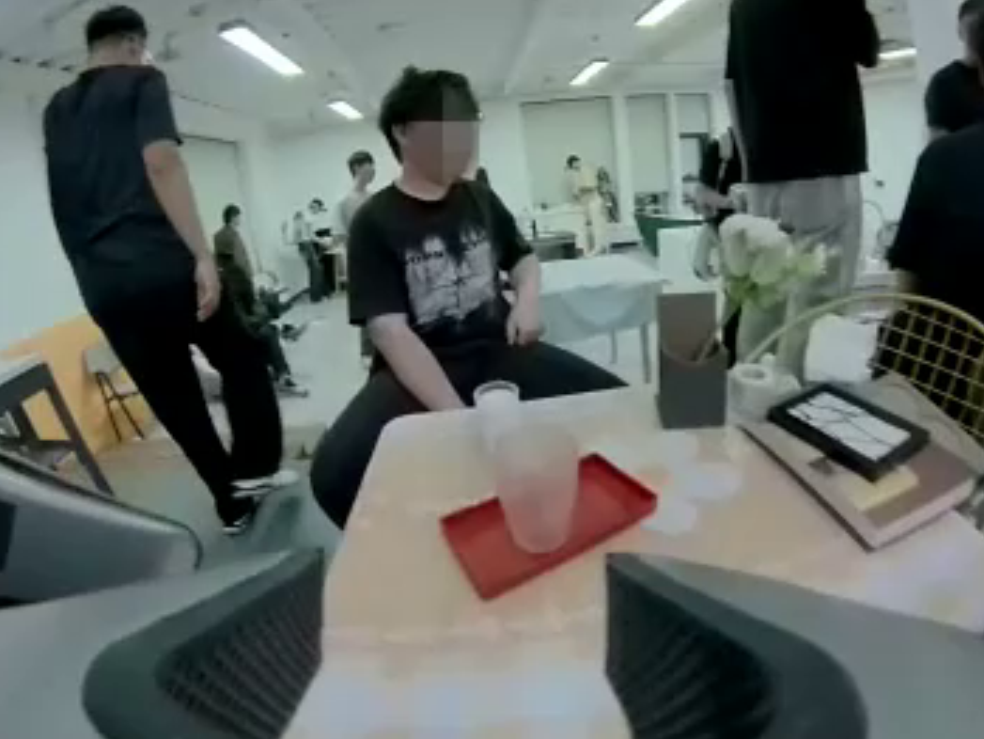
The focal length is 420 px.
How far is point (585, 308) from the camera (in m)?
2.064
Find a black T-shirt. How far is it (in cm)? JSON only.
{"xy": [432, 263], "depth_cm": 95.9}
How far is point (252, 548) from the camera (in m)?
1.374
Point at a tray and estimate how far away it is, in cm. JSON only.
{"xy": [613, 500], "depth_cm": 40.6}
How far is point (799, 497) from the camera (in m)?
0.346
